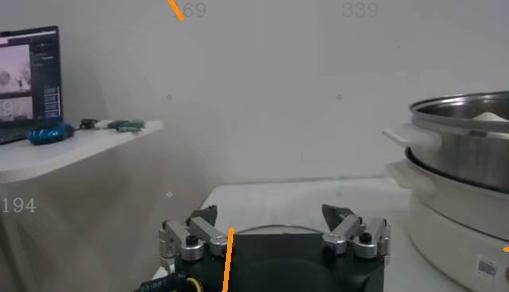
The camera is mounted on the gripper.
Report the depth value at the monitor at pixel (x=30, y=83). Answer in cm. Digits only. 63.4
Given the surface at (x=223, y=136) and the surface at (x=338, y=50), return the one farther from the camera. surface at (x=223, y=136)
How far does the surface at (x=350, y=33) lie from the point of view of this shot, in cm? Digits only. 60.6
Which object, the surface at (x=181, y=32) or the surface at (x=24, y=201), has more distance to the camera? surface at (x=24, y=201)
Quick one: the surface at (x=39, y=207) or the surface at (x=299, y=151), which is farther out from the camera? surface at (x=39, y=207)
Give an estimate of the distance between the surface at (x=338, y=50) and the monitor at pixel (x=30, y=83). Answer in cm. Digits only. 75.5
